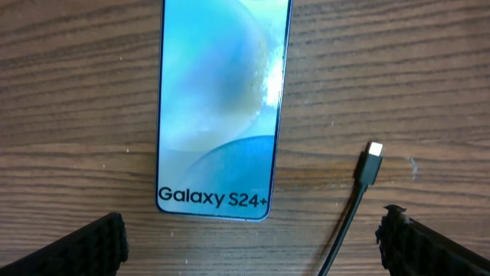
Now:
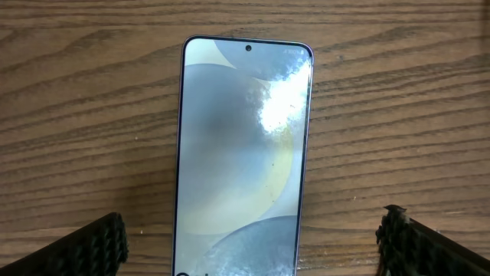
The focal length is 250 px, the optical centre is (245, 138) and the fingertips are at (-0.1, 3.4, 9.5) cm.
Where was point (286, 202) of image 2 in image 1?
[264, 121]
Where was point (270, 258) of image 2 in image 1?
[248, 177]
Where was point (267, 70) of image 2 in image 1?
out of view
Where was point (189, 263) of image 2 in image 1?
[171, 179]
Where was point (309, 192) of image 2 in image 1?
[288, 116]
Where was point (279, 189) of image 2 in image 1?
[257, 109]
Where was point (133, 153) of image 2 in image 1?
[118, 73]
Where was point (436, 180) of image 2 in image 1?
[412, 109]
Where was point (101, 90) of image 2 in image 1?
[86, 7]
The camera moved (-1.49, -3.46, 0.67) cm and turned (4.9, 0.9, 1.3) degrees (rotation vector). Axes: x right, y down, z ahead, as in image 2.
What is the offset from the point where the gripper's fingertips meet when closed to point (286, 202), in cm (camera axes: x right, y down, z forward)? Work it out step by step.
In image 1: (264, 121)
Lens distortion: small
With the camera's turn undone = (264, 121) rotated by (-4.9, -0.9, -1.3) degrees = (260, 142)
Shift in y = 142 - 202 = -60 px
Pixels from centre = 142 - 138 = 4 px
Depth = (focal length * move down - pixels from centre * move ahead) / shift = (250 * (-3.46) - 4 * 0.67) / (-60) = (-865 - 2.68) / (-60) = -867.68 / (-60) = 14.5 cm
Right of the camera = (x - centre x) * depth / focal length = (286 - 245) * 14.5 / 250 = 2.4 cm
Down from the camera = (y - centre y) * depth / focal length = (202 - 138) * 14.5 / 250 = 3.7 cm
Offset = (right, down, depth) - fingertips = (2.4, 3.7, 14.5) - (-0.1, 3.4, 9.5) = (2.5, 0.3, 5.0) cm
Between the fingers? no
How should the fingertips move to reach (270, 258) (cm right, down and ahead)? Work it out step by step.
In image 1: (248, 177)
Lens distortion: small
With the camera's turn undone = (248, 177) rotated by (-4.9, -0.9, -1.3) degrees = (245, 199)
Shift in y = 199 - 258 = -59 px
Pixels from centre = 199 - 138 = 61 px
Depth = (focal length * move down - pixels from centre * move ahead) / shift = (250 * (-3.46) - 61 * 0.67) / (-59) = (-865 - 40.87) / (-59) = -905.87 / (-59) = 15.4 cm
Right of the camera = (x - centre x) * depth / focal length = (270 - 245) * 15.4 / 250 = 1.5 cm
Down from the camera = (y - centre y) * depth / focal length = (258 - 138) * 15.4 / 250 = 7.4 cm
Offset = (right, down, depth) - fingertips = (1.5, 7.4, 15.4) - (-0.1, 3.4, 9.5) = (1.6, 4.0, 5.9) cm
Between the fingers? no
